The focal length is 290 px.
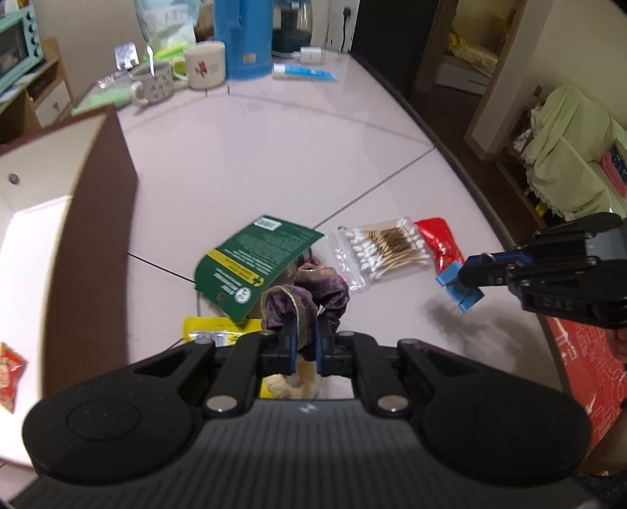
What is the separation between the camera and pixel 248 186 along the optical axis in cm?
34.1

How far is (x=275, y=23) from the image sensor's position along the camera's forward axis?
0.571 m

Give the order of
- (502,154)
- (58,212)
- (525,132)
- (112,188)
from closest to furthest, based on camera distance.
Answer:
(58,212), (112,188), (525,132), (502,154)

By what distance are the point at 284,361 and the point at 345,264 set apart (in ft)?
0.638

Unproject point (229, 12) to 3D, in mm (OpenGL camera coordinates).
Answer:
(-146, 441, -395)

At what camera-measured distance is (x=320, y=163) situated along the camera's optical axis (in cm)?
38.1

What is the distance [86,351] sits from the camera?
142mm

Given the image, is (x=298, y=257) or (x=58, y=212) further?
(x=298, y=257)

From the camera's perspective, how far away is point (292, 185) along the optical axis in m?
0.351

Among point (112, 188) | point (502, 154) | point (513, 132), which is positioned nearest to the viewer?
point (112, 188)

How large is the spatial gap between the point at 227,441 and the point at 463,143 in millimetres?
2366

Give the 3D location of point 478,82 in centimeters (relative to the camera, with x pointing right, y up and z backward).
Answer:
(197.5, 193.8, -254.6)

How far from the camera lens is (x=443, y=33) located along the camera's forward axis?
193.9 centimetres

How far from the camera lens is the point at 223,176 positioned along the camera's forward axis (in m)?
0.348

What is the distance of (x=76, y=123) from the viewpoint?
0.233m

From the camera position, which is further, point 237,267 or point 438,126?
point 438,126

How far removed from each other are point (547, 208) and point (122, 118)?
2.193m

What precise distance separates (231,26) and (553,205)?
1.943 metres

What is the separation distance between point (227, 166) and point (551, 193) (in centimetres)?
192.4

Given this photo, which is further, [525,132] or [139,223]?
[525,132]

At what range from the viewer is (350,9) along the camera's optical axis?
0.720 m

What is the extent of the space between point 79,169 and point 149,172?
0.181 m

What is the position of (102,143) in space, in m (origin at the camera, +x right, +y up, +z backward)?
(-0.195, 0.101, -0.213)
